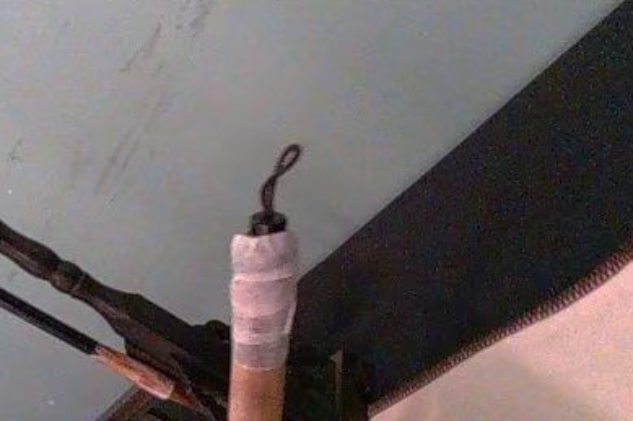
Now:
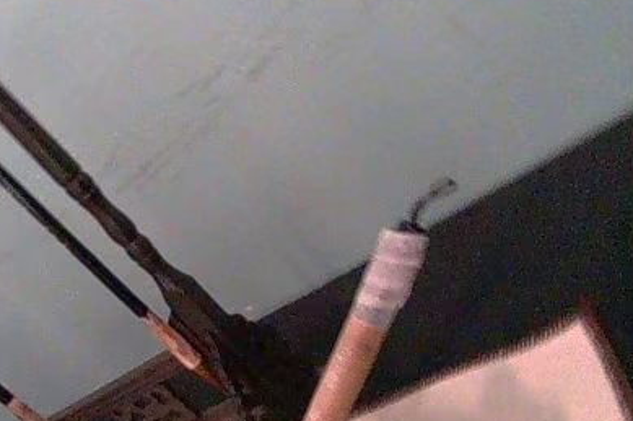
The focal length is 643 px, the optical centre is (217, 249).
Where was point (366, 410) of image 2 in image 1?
[388, 402]
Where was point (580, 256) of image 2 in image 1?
[628, 164]
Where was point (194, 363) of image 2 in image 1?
[166, 392]
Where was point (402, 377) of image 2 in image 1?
[431, 352]
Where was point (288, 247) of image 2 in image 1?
[293, 210]
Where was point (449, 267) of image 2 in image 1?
[473, 202]
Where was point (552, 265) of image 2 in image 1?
[594, 182]
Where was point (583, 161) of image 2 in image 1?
[620, 34]
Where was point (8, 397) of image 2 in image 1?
out of view
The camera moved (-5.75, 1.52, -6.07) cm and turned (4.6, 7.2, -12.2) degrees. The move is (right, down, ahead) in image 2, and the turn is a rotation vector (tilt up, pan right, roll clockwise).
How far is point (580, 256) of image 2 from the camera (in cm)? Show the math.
Same point in image 1: (628, 164)
Lens distortion: small
Corrected for the turn = (628, 164) rotated by (-4.6, -7.2, 12.2) degrees = (524, 294)
Parallax in x = 524 - 580 = -56 px
Pixels from centre = 524 - 217 = 307 px
Depth = (focal length * move right - pixels from centre * move ahead) / parallax = (643 * (-5.75) - 307 * (-6.07)) / (-56) = (-3697.25 - (-1863.49)) / (-56) = -1833.76 / (-56) = 32.7 cm
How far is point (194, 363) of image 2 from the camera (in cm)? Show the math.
Same point in image 1: (166, 392)
Lens distortion: small
Corrected for the turn = (166, 392) rotated by (-4.6, -7.2, 12.2) degrees = (46, 427)
Parallax in x = 46 - 194 = -148 px
Pixels from centre = 46 - 217 = -171 px
Depth = (focal length * move right - pixels from centre * move ahead) / parallax = (643 * (-5.75) - (-171) * (-6.07)) / (-148) = (-3697.25 - 1037.97) / (-148) = -4735.22 / (-148) = 32.0 cm
